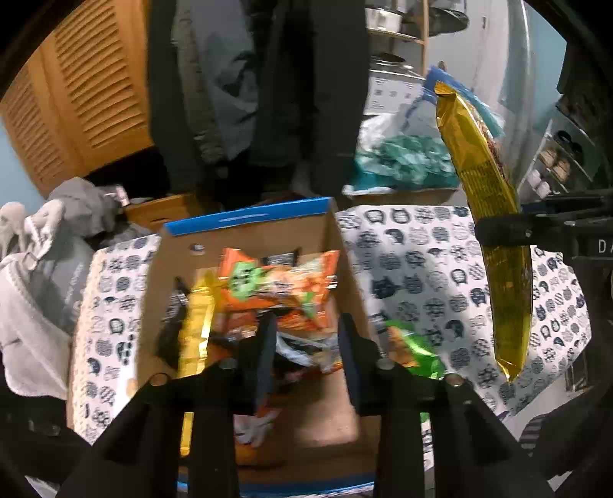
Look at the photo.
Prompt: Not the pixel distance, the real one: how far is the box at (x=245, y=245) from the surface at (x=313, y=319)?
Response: Roughly 15.6 centimeters

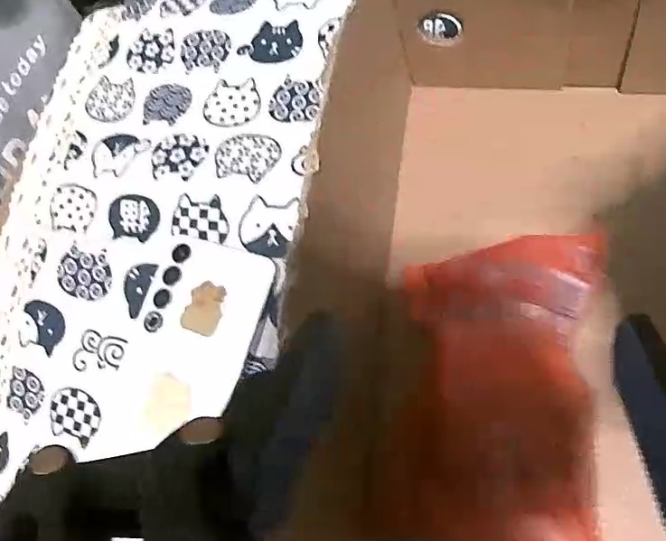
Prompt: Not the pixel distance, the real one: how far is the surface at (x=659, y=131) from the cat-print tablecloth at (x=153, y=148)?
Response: Roughly 31.9 centimeters

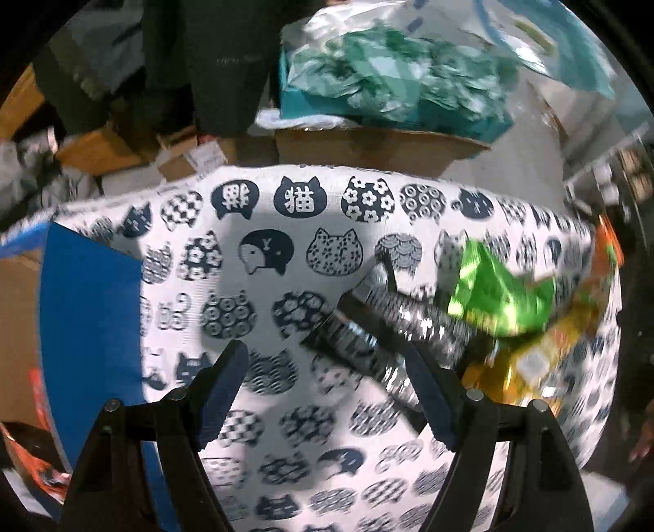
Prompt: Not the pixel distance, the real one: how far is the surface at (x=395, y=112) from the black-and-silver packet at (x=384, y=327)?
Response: Roughly 19.4 centimeters

